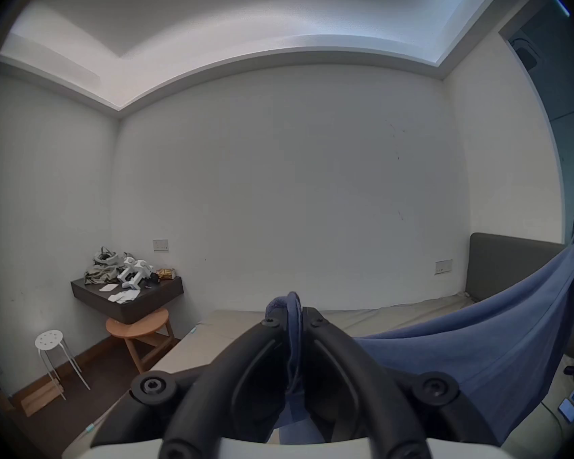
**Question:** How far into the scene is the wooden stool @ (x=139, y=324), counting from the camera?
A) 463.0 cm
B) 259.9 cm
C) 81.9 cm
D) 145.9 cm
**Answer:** C

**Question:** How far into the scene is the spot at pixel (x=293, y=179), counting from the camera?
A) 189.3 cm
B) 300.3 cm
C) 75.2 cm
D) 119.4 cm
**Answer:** D

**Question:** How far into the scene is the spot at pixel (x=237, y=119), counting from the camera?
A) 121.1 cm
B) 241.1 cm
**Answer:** A

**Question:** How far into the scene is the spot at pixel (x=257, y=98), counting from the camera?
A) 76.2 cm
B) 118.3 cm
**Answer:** B

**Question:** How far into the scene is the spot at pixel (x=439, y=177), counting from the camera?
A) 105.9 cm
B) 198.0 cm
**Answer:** A

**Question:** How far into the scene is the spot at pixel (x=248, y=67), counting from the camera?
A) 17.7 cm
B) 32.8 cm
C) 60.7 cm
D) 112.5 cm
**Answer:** D

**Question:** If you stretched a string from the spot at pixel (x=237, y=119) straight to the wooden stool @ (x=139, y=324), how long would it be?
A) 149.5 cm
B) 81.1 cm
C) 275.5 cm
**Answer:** A

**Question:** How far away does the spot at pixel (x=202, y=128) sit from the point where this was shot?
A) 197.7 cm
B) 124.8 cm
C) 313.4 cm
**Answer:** B

